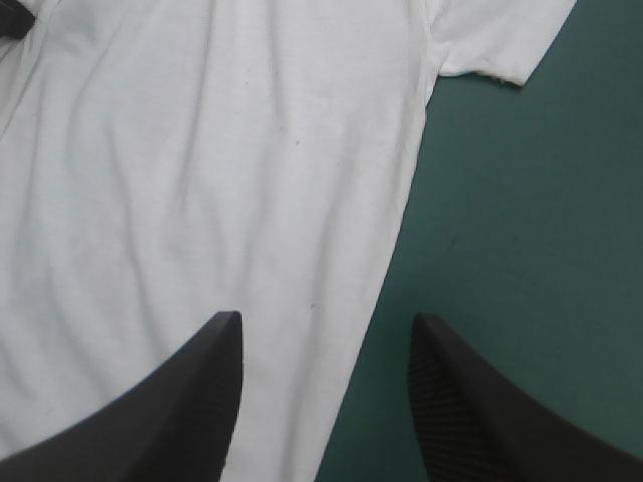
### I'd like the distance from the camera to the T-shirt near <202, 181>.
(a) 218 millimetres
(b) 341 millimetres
b

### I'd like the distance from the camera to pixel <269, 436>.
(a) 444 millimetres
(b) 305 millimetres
b

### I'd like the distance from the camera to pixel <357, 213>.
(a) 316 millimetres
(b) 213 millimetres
a

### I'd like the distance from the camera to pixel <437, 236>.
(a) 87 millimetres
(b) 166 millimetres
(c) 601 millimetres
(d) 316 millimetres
d

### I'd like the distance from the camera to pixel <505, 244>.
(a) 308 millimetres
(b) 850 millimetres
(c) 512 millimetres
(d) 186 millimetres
a

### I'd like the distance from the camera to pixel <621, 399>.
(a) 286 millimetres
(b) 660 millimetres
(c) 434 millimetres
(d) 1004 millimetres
a

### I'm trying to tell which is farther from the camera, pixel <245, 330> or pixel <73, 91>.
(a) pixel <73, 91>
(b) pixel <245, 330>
a

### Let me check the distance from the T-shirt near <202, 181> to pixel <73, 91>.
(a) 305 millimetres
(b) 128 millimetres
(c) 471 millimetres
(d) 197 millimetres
b

